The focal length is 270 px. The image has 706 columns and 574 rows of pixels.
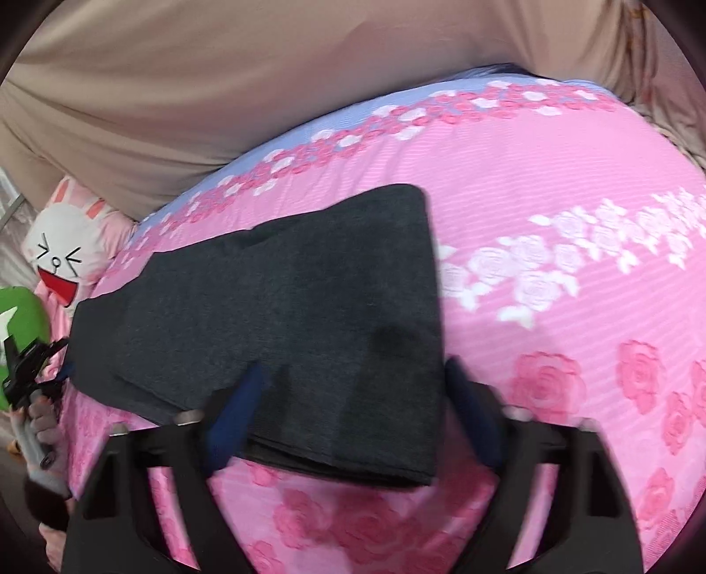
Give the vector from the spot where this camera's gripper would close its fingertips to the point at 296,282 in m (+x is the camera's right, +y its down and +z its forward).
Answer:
(-0.033, -0.039, 0.030)

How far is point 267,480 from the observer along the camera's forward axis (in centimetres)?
11.1

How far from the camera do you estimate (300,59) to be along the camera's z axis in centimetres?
28.6

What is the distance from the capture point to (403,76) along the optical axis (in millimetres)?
347

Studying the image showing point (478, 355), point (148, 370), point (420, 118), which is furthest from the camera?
point (420, 118)

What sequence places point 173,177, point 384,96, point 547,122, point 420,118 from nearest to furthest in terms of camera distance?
point 547,122
point 420,118
point 384,96
point 173,177

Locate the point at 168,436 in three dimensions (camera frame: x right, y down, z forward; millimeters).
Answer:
(-52, 43, 56)

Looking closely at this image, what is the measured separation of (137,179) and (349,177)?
583mm

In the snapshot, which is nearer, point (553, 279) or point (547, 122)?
point (553, 279)

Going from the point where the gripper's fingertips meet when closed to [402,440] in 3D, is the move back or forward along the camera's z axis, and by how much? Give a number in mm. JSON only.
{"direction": "back", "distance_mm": 38}

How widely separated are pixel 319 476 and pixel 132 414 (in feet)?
0.674

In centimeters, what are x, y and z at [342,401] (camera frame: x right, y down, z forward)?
(-0.4, 4.8, 11.0)

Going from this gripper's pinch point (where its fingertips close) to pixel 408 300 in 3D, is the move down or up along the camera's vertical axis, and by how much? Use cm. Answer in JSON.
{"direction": "up", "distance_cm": 3.1}

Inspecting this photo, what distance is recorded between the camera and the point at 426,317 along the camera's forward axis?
0.121 m

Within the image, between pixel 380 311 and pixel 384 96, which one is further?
pixel 384 96

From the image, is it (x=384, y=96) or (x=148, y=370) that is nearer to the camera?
(x=148, y=370)

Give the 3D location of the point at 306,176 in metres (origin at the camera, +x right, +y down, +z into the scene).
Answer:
(-0.052, -0.128, 0.294)

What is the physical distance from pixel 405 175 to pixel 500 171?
0.083 m

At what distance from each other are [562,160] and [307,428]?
273mm

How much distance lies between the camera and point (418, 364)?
0.110m

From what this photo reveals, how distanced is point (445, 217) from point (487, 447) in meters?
0.149

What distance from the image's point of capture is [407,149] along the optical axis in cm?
24.9

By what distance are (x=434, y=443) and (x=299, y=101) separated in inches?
18.76

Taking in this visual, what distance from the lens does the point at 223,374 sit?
13.6 centimetres

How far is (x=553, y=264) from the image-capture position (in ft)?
0.400

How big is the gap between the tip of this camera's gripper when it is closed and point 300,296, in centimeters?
5.0

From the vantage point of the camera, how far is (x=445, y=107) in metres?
0.282
